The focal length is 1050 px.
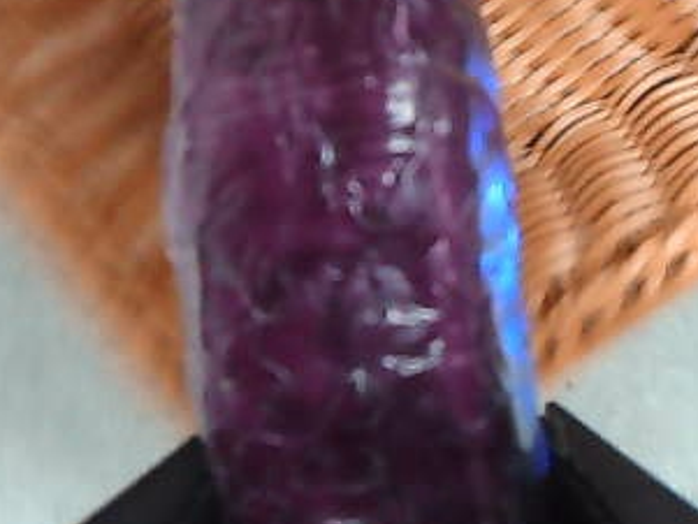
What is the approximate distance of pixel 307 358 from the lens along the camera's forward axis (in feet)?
0.314

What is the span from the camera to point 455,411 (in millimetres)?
96

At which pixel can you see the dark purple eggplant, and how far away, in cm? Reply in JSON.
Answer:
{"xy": [344, 251], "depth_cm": 9.4}

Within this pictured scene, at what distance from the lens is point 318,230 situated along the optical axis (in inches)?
3.72

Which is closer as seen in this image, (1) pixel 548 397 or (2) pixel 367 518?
(2) pixel 367 518

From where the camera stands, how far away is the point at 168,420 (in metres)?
0.387

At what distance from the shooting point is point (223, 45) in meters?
0.098

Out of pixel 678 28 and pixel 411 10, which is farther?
pixel 678 28

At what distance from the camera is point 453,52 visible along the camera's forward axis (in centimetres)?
9.5

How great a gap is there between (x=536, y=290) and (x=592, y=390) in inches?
2.28

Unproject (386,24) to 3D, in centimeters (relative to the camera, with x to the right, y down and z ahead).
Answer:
(0.3, -2.1, 9.4)

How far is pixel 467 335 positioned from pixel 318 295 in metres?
0.014

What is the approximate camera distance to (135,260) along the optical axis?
0.269 m

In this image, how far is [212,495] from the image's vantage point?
108mm

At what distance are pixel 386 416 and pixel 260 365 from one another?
0.012 meters

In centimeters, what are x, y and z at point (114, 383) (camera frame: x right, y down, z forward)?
(-8.6, 4.5, 39.4)

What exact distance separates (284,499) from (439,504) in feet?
0.048

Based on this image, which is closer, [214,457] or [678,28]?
[214,457]
